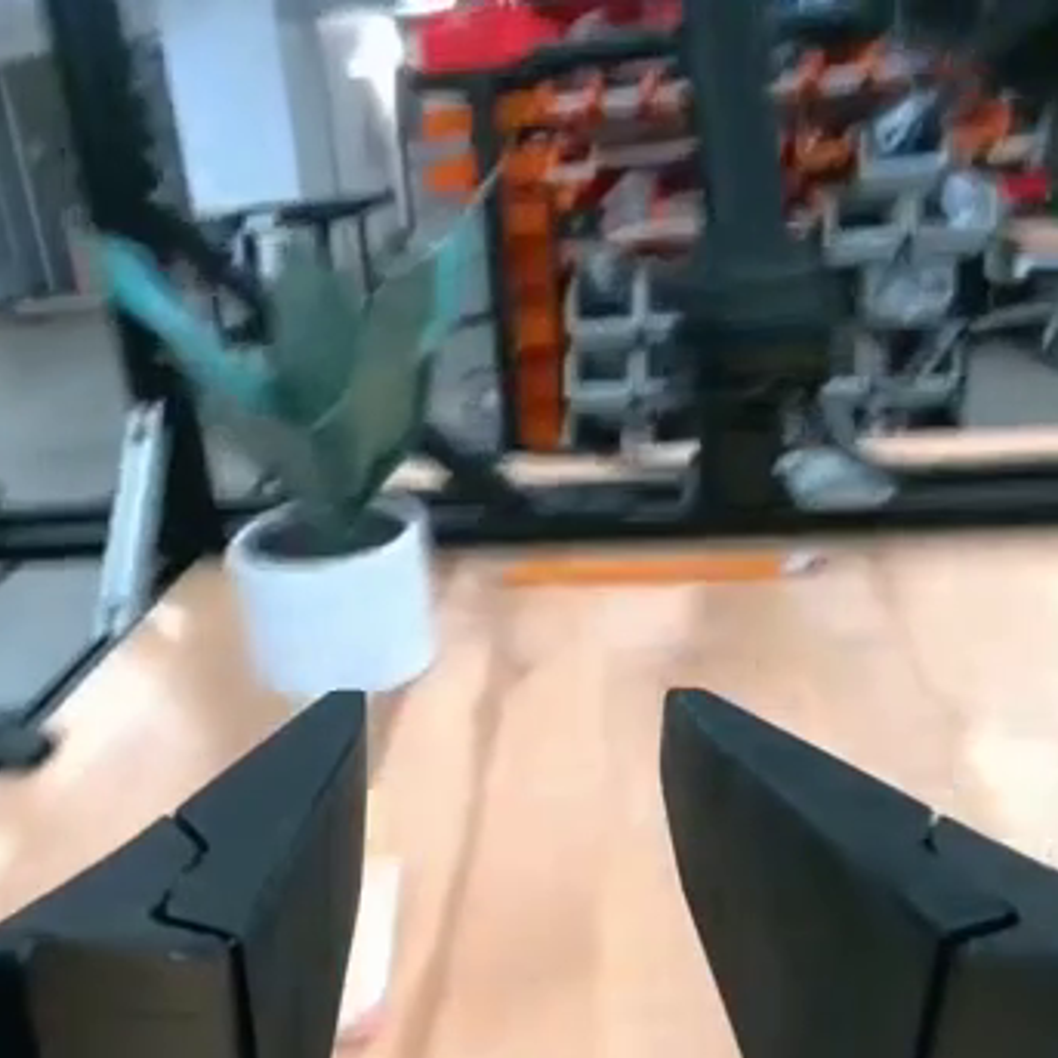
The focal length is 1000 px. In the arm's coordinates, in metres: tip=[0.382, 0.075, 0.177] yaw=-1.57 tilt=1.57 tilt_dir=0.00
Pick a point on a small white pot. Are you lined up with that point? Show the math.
Small white pot: at (337, 618)
Spot straight below the gripper: below the image
Offset right in the image ≈ -0.066 m
Offset up in the image ≈ 0.332 m
Image right, in the arm's axes = (cos(yaw), sin(yaw)) = (cos(-1.57), sin(-1.57)) = (0.001, -1.000)
Image up, in the arm's axes = (-sin(yaw), cos(yaw)) = (1.000, 0.001)
Move = offset right × image right + offset up × image up = -0.066 × (0.001, -1.000) + 0.332 × (1.000, 0.001) = (0.332, 0.066) m
New position = tip + move = (0.382, 0.075) + (0.332, 0.066) = (0.714, 0.141) m
Length of the move = √(0.332² + 0.066²) = 0.338 m
Lined up (within 0.02 m)? 0.338 ≥ 0.02, so no
